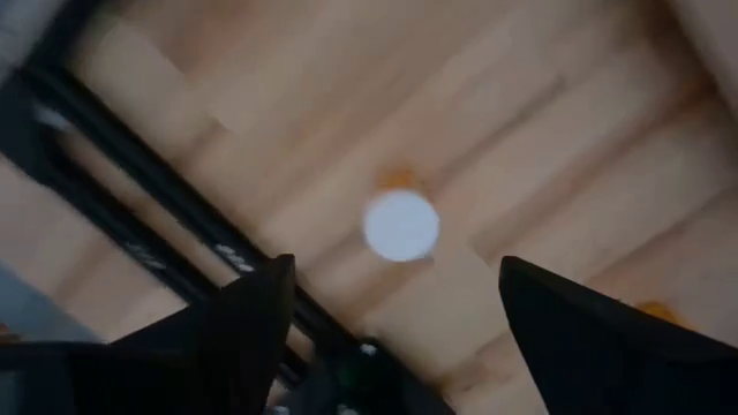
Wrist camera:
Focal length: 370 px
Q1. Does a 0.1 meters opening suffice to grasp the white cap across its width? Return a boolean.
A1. True

